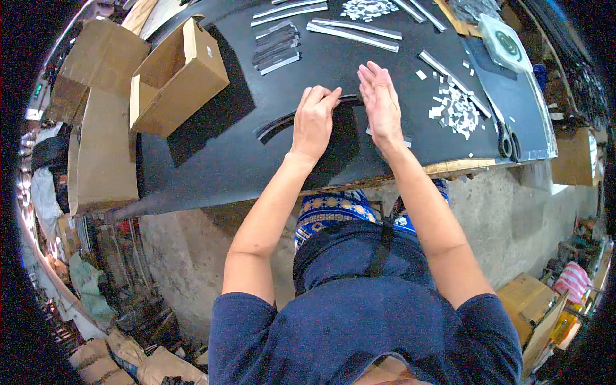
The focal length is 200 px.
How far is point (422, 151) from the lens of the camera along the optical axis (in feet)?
1.04

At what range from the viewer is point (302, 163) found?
11.91 inches

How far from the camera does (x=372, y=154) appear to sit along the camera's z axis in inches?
13.24

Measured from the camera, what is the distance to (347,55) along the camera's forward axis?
32.7 centimetres

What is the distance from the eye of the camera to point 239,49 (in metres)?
0.35

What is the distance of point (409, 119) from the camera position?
1.042 feet

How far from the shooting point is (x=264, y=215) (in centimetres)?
30.5

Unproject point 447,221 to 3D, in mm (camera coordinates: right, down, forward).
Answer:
(199, 49, 257)

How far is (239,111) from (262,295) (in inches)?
13.65

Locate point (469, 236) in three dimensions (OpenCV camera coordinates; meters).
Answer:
(0.981, 0.302, 0.987)

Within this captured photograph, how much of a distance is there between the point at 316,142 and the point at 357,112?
0.10 m

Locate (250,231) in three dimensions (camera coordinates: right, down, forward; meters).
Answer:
(-0.113, 0.069, 0.305)

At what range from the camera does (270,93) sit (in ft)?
1.17

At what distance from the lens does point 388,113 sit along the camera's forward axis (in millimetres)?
240
